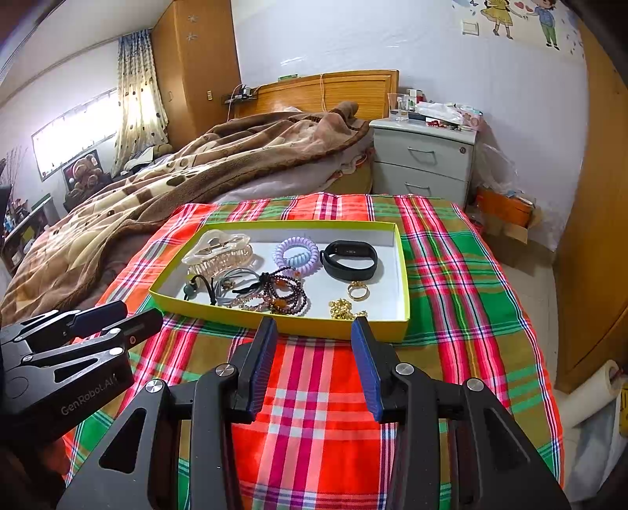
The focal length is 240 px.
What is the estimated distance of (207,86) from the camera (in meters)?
1.474

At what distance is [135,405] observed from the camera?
0.171 feet

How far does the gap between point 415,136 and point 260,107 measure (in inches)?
55.03

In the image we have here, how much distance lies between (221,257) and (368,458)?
254 millimetres

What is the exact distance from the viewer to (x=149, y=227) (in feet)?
1.549

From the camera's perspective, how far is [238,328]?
225mm

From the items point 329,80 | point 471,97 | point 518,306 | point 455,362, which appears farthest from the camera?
point 329,80

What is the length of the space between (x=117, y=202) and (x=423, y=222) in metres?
1.085

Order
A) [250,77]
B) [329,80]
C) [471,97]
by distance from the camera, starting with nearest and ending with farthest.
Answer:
[471,97] < [329,80] < [250,77]

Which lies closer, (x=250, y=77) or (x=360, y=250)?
(x=360, y=250)

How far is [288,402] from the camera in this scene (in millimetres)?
167

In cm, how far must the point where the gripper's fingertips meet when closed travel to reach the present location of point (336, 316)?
9.7

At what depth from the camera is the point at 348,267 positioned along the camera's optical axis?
0.833 feet

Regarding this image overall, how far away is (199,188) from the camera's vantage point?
569 mm

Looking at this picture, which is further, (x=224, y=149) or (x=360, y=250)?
(x=224, y=149)

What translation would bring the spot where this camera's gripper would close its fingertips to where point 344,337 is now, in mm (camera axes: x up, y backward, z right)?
(-28, -73, 27)

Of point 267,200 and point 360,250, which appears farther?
point 267,200

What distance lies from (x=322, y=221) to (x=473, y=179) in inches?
37.96

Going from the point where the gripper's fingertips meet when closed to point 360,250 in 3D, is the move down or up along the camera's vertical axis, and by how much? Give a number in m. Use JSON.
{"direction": "up", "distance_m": 0.051}

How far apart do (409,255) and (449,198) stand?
65.0cm

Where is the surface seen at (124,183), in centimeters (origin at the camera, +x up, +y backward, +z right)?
(48.8, -107.5, -114.0)

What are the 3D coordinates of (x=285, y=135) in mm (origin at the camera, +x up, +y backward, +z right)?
(605, -1022, -124)

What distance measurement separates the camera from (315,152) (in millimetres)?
711

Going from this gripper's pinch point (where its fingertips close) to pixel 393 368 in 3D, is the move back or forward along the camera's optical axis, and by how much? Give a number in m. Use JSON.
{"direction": "back", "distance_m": 0.051}

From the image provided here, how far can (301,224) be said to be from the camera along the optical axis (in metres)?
0.315

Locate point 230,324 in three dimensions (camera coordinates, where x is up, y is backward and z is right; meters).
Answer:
(-0.061, -0.227, -0.081)

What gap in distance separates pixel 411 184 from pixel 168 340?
89.9cm
